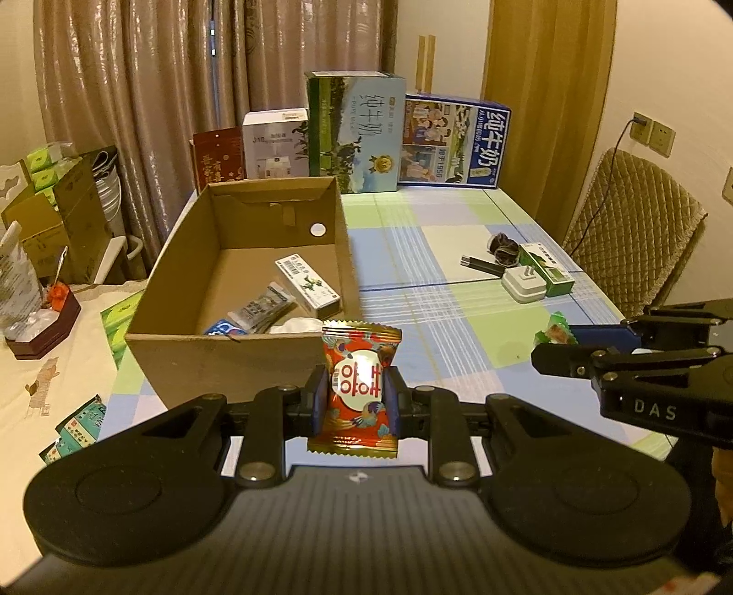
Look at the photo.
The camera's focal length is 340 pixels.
Tell which is farther away: the black stick at (481, 263) or the white small carton at (306, 286). Reply in plain English. The black stick is more distant.
Which one's nearer, the red candy packet at (358, 389) or the spot at pixel (493, 154)? Reply in plain English. That's the red candy packet at (358, 389).
How far into the scene is the grey sachet at (260, 306), counting from the camera? Reply in plain English. About 17 inches from the camera.
How far away from the viewer does the green wrapper at (554, 331) sit? Reply in plain English. The green wrapper at (554, 331) sits about 7 inches away.
